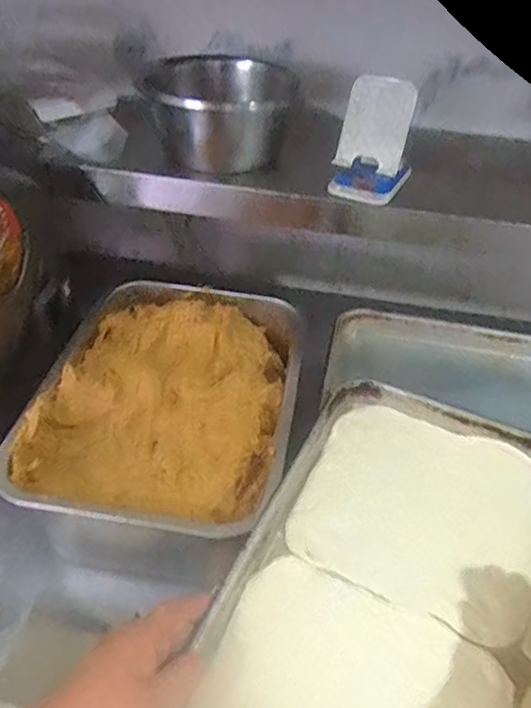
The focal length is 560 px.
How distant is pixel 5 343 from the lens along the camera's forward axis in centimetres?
58.0

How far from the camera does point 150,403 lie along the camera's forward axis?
60.6 cm

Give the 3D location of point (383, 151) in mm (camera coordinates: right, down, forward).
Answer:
(129, -220, 603)

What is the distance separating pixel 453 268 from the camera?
0.947 meters

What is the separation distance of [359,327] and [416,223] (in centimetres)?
16.1

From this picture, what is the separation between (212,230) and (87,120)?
0.325 meters

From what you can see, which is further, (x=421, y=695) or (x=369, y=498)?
(x=369, y=498)

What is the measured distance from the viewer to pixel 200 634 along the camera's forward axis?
369 mm

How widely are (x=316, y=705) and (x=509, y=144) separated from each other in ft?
2.219

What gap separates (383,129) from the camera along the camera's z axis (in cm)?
59.6

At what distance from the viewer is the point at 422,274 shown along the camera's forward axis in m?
0.968

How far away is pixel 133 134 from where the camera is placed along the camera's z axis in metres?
0.716

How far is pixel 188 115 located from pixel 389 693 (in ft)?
1.951

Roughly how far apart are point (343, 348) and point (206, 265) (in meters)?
0.464

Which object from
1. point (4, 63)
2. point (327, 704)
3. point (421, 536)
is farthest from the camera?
point (4, 63)

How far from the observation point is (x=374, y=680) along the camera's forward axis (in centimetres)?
37.7

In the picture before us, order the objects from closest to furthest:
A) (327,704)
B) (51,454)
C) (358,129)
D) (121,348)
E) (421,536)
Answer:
(327,704) < (421,536) < (51,454) < (358,129) < (121,348)

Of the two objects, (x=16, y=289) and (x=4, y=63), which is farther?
(x=4, y=63)

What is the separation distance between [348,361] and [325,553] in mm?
285

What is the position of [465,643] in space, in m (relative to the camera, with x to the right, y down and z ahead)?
(0.140, 0.204, 0.390)

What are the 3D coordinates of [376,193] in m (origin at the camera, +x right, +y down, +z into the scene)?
(0.126, -0.182, 0.628)

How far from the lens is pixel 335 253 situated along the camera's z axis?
3.266ft

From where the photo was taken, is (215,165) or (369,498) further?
(215,165)
